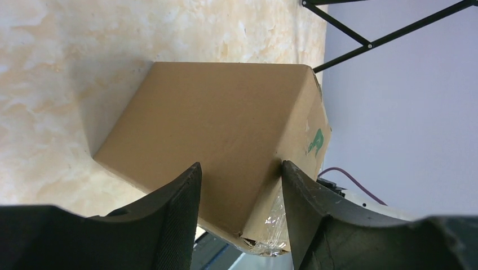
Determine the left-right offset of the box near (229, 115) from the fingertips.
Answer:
Left 0.01 meters
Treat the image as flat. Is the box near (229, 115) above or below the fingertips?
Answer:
Above
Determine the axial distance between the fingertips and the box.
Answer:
0.04 meters
